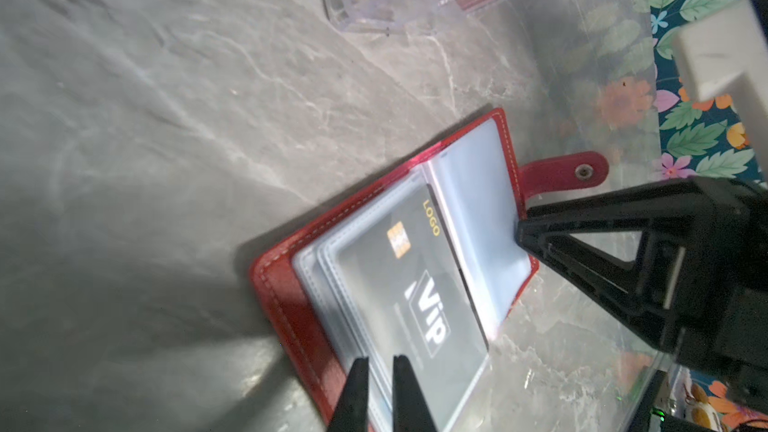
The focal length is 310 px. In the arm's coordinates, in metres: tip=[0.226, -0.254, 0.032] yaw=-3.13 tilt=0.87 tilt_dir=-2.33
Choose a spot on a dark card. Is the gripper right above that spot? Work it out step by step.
Dark card: pixel (414, 283)
Spot straight below the gripper: (347, 357)
Error right in the picture: about 0.031 m
Error up in the picture: about 0.022 m
Picture right, in the arm's axes = (cos(yaw), sin(yaw)) = (cos(-3.13), sin(-3.13)) = (-1.000, -0.012)
Picture up, in the arm's axes = (-sin(yaw), cos(yaw)) = (0.012, -1.000)
Move = error right * picture right + error up * picture up = 0.031 * (-1.000, -0.012) + 0.022 * (0.012, -1.000) = (-0.031, -0.022) m
Target = tip + move = (0.226, -0.254) + (-0.031, -0.022) = (0.195, -0.276) m
Distance to move = sqrt((-0.031)^2 + (-0.022)^2) = 0.038 m
Lined up (within 0.02 m)? 0.038 >= 0.02, so no
